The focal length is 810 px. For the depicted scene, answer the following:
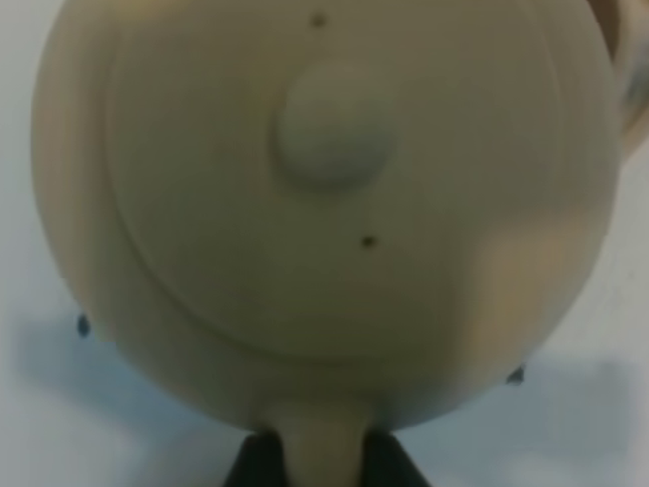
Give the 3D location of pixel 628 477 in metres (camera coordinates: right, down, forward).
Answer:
(0.080, 0.061, 0.218)

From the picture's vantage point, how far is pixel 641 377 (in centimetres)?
21.6

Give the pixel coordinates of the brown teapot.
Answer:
(327, 164)

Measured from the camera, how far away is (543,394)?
22.5 centimetres

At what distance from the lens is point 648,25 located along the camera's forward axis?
183 millimetres

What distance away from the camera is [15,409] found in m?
0.28

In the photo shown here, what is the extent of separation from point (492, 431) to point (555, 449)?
17mm

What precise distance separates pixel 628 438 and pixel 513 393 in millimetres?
30

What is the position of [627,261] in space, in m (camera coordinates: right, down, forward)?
(0.078, 0.005, 0.215)

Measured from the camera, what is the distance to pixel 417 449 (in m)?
0.24

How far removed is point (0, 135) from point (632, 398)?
217 mm

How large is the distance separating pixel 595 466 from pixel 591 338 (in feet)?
0.11

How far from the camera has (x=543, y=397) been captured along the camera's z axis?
225 mm

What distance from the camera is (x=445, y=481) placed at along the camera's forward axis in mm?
235

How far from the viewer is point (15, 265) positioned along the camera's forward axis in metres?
0.28
